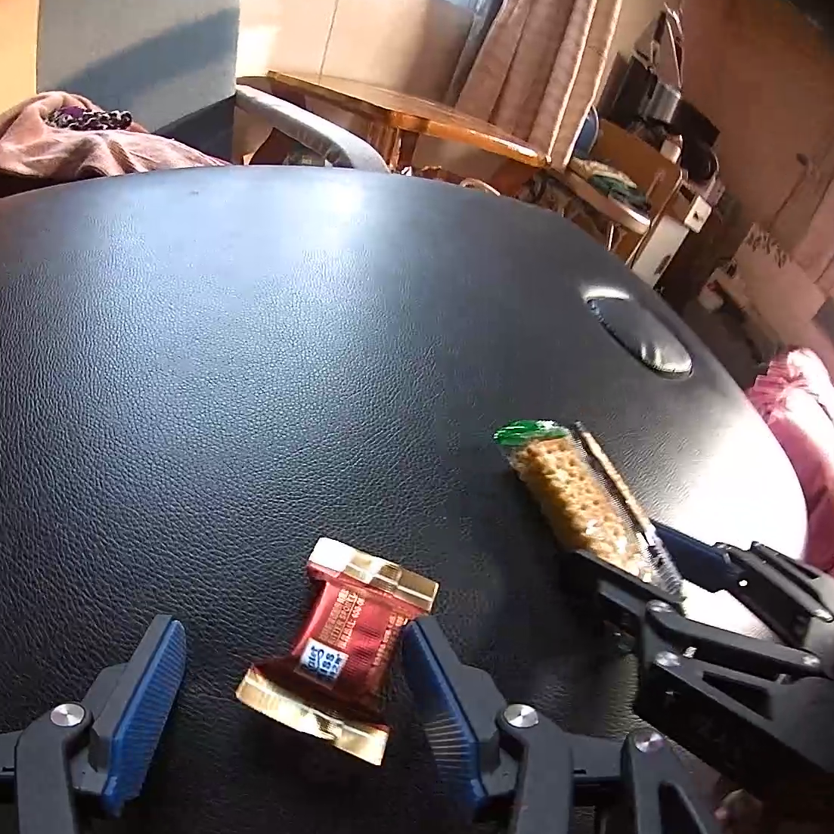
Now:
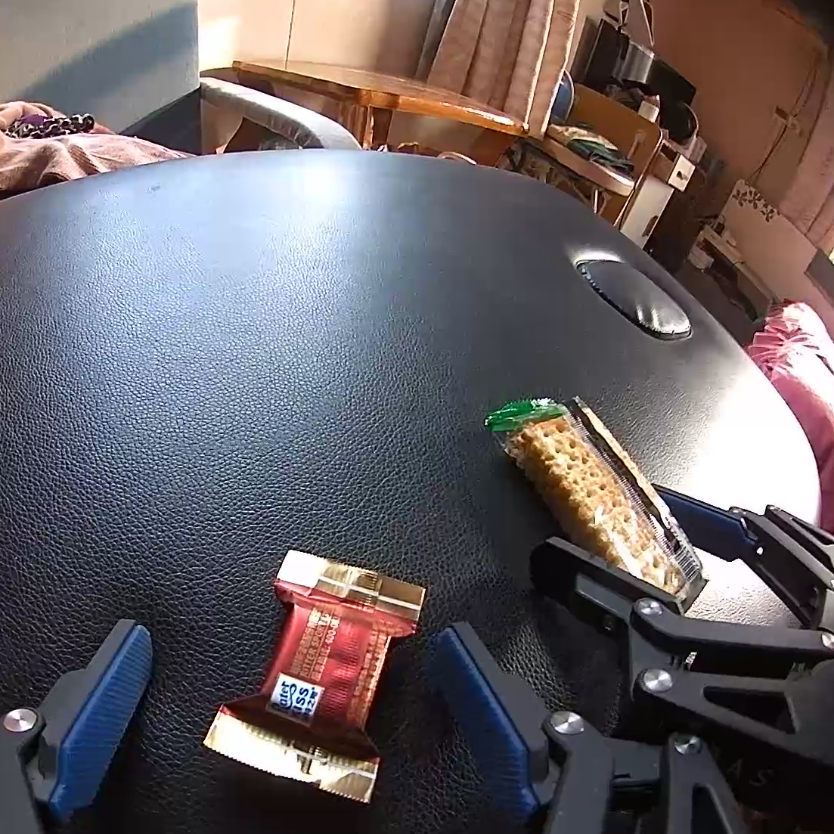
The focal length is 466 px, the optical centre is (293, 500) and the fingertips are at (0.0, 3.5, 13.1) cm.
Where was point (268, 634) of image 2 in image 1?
[294, 610]
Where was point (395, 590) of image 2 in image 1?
[412, 581]
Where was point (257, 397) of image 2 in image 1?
[289, 399]
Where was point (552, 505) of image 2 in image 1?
[548, 514]
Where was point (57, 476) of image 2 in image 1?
[100, 454]
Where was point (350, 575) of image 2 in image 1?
[374, 564]
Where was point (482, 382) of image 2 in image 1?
[492, 402]
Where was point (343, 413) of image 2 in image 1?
[366, 420]
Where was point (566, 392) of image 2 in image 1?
[569, 417]
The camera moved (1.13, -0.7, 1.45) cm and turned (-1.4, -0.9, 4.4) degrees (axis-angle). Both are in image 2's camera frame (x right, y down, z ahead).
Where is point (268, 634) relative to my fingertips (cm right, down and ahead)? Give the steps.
In image 1: (294, 610)
Lens distortion: small
Corrected for the turn = (294, 610) rotated by (1.4, 0.9, -4.4) degrees = (309, 597)
Shift in x = 309 - 268 = 41 px
Pixels from centre = 309 - 293 = 16 px
Depth = (focal length * move right - pixels from centre * move ahead) / shift = (466 * 1.13 - 16 * 1.45) / 41 = (526.58 - 23.2) / 41 = 503.38 / 41 = 12.3 cm
Right of the camera = (x - centre x) * depth / focal length = (268 - 293) * 12.3 / 466 = -0.7 cm
Down from the camera = (y - centre y) * depth / focal length = (634 - 500) * 12.3 / 466 = 3.5 cm
From the fingertips = (right, down, depth) - fingertips = (-0.7, 3.5, 12.3) - (0.0, 3.5, 13.1) = (-0.7, 0.0, -0.8) cm
Is that point where the fingertips would close? yes
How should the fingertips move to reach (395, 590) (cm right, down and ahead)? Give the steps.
In image 1: (412, 581)
Lens distortion: small
Corrected for the turn = (412, 581) rotated by (1.4, 0.9, -4.4) degrees = (425, 560)
Shift in x = 425 - 395 = 30 px
Pixels from centre = 425 - 293 = 132 px
Depth = (focal length * move right - pixels from centre * move ahead) / shift = (466 * 1.13 - 132 * 1.45) / 30 = (526.58 - 191.4) / 30 = 335.18 / 30 = 11.2 cm
Right of the camera = (x - centre x) * depth / focal length = (395 - 293) * 11.2 / 466 = 2.5 cm
Down from the camera = (y - centre y) * depth / focal length = (590 - 500) * 11.2 / 466 = 2.2 cm
From the fingertips = (right, down, depth) - fingertips = (2.5, 2.2, 11.2) - (0.0, 3.5, 13.1) = (2.5, -1.3, -1.9) cm
Is that point where the fingertips would close? maybe
